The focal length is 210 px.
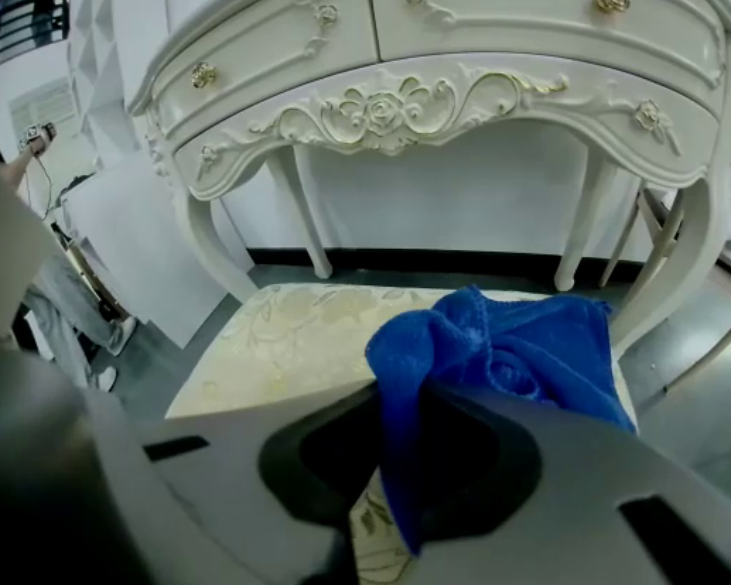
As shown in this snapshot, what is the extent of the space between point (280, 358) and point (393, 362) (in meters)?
0.09

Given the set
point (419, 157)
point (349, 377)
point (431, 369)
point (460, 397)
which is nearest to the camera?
point (460, 397)

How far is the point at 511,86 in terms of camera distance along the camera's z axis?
0.333ft

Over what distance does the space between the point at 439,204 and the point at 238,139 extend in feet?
1.87

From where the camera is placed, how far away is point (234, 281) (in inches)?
20.11

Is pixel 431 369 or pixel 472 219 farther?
pixel 472 219

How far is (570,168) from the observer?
366 mm

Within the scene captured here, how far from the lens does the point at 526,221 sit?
0.53 m

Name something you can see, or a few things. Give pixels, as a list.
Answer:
- cloth (515, 342)

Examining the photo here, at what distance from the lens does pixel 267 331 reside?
172 mm

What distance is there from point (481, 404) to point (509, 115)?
0.706ft

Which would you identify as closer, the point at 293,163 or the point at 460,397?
the point at 460,397

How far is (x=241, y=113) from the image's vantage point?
0.20 metres

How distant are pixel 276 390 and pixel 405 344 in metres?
0.09

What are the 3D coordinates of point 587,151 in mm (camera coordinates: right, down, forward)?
(583, -376, 309)

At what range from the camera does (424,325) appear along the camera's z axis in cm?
9.9

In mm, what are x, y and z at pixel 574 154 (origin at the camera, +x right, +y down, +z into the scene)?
(553, -371, 334)

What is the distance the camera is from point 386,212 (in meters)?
0.70
